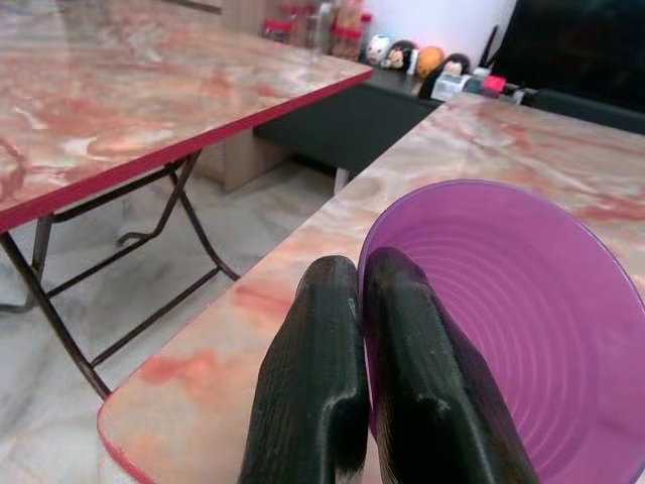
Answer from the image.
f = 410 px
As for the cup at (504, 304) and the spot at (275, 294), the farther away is the spot at (275, 294).
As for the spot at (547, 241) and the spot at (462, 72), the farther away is the spot at (462, 72).
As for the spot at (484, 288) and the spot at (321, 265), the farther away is the spot at (484, 288).
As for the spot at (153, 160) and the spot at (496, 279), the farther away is the spot at (153, 160).
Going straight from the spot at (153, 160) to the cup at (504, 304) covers 40cm.
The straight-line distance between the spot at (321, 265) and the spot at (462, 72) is 144cm.
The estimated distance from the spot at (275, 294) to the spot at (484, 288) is 16cm.
